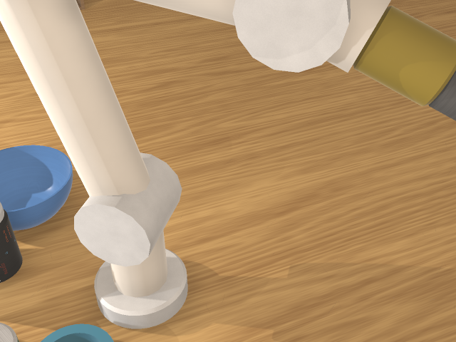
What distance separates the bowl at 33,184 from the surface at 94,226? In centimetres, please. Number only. 36.1
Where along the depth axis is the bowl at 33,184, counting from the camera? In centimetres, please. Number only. 89.0
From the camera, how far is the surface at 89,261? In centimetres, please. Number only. 76.6
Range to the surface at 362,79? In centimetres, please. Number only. 124.0
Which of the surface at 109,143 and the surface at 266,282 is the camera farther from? surface at 266,282
